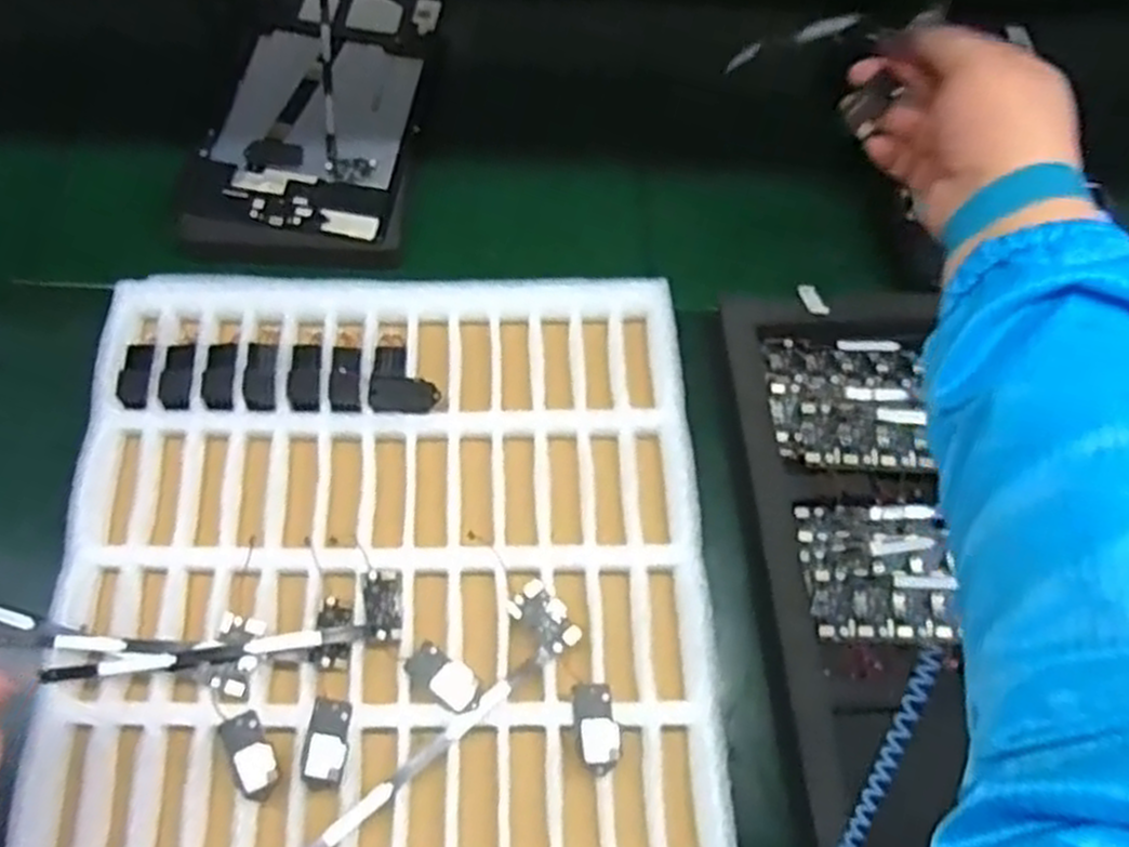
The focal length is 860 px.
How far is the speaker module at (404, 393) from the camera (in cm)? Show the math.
Edges: (368, 393), (440, 397)
Actual size ≈ 4.2 cm
Apparent size = sqrt((440 - 368)^2 + (397 - 393)^2) = 72 px
Distance = focal length * actual size / apparent size = 860 * 4.2 / 72 = 50.2 cm
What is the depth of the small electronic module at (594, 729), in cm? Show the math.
Edges: (589, 684), (604, 774)
Actual size ≈ 4.5 cm
Apparent size = sqrt((604 - 589)^2 + (774 - 684)^2) = 91 px
Distance = focal length * actual size / apparent size = 860 * 4.5 / 91 = 42.5 cm
